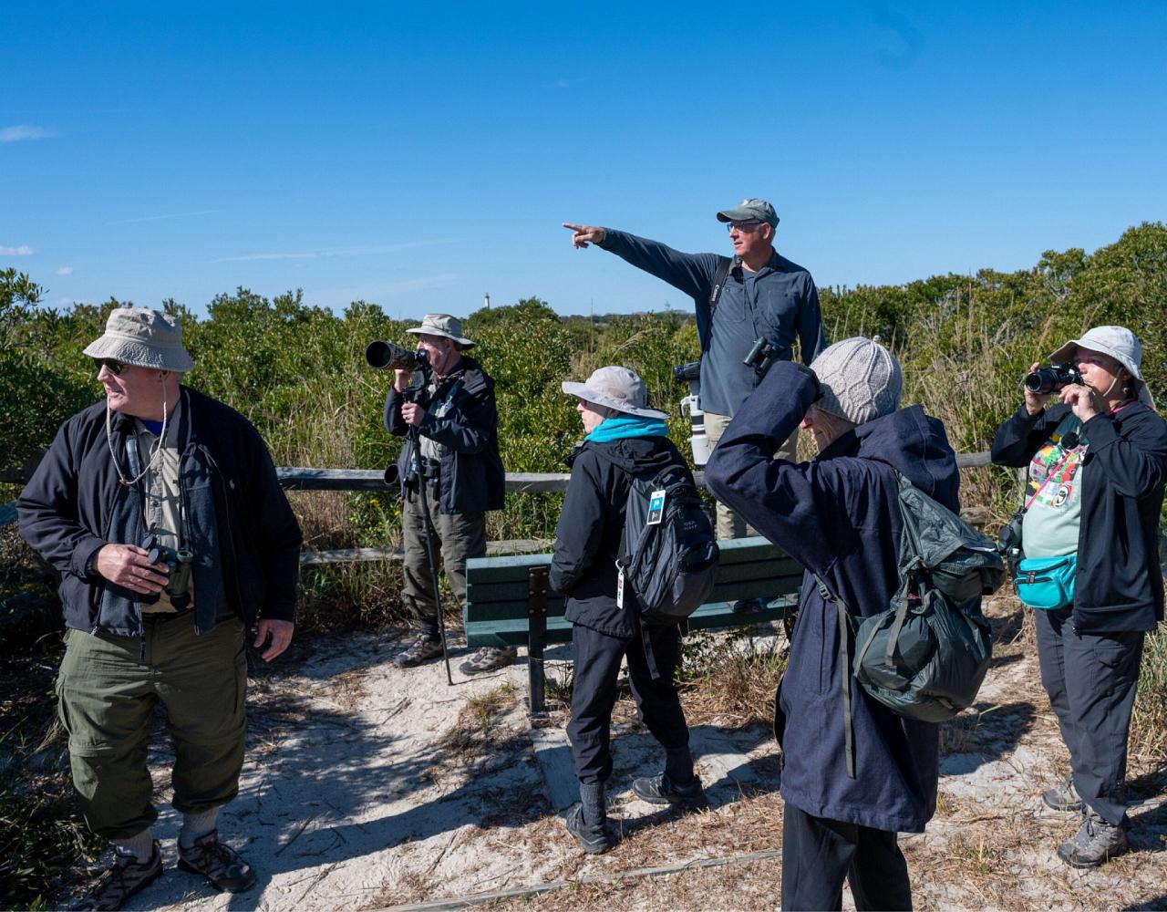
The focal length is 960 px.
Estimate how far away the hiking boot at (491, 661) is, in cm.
522.3
